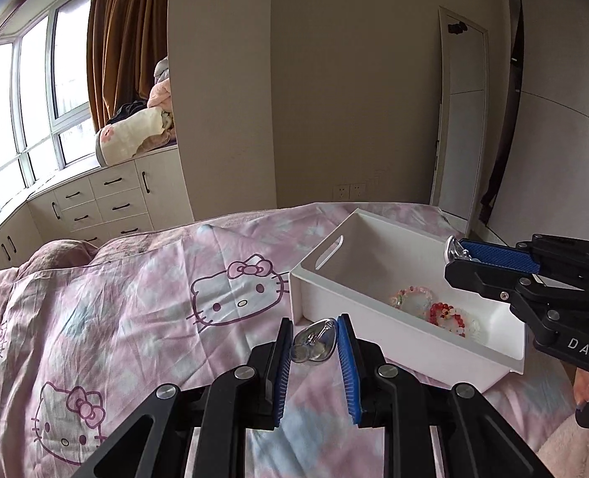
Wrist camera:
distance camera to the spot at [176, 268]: 18 in
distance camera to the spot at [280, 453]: 8 in
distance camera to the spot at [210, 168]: 38 in
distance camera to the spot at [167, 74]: 40 in
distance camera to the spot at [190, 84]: 30 in
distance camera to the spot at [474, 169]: 47 in
